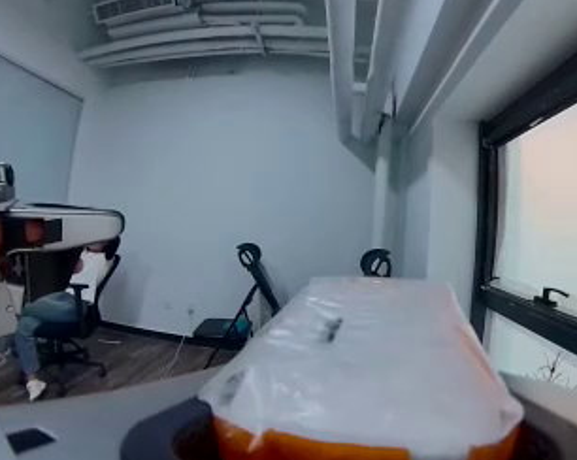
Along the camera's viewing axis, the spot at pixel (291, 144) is 2.5 m out.
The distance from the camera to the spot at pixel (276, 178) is 2.6 m.
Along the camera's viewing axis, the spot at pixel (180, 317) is 2.8 m out.
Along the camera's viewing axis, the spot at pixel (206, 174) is 2.7 m out.
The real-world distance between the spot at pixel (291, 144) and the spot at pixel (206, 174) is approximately 0.8 m.
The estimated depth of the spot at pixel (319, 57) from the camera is 2.5 m.
